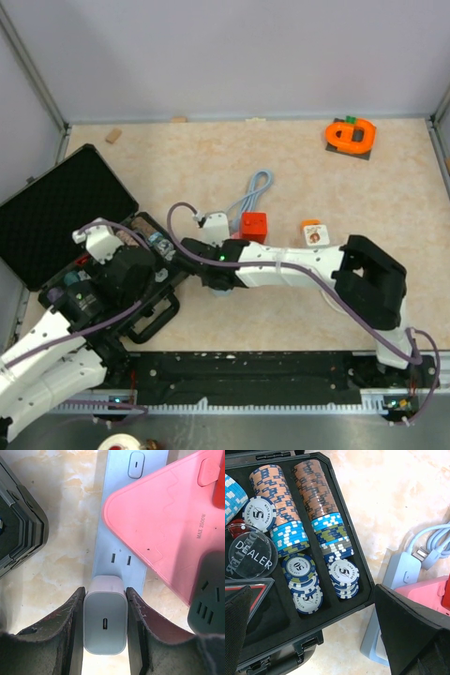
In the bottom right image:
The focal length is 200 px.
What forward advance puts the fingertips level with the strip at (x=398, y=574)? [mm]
110 mm.
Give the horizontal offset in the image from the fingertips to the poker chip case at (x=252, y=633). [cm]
Left: 6.5 cm.
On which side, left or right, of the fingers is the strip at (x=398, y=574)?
Right.
